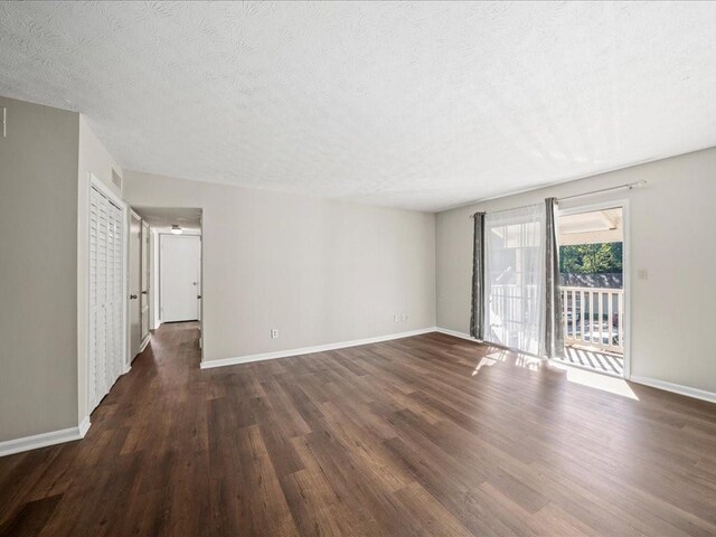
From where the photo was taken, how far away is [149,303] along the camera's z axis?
5.32 meters

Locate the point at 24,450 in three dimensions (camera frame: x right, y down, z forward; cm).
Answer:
(-231, 126, 195)

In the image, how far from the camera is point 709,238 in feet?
8.91

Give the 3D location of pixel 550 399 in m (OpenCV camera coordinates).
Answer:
(1.89, 1.28, 2.75)

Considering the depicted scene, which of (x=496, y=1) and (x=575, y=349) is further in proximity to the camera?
(x=575, y=349)

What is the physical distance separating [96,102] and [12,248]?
117cm

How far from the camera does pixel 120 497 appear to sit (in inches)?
61.6

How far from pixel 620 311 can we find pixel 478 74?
152 inches

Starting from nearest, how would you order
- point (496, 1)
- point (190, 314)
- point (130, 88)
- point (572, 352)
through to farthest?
point (496, 1) → point (130, 88) → point (572, 352) → point (190, 314)

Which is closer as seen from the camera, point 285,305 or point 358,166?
point 358,166

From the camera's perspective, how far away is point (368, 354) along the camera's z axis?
4.30 metres

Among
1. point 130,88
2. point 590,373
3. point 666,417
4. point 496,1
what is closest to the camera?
point 496,1

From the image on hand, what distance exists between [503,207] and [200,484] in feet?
16.1

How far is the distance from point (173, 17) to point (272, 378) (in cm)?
319

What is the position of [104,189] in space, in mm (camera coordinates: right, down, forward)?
(-2368, -737, 2629)

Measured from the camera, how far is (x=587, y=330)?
4516 millimetres

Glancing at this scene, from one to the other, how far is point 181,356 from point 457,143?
459 cm

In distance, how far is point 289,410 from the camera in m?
2.58

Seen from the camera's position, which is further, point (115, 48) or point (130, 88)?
point (130, 88)

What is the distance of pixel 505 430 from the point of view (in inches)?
87.8

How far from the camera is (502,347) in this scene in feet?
14.9

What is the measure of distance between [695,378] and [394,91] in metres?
3.95

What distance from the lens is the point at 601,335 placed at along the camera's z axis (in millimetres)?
4332
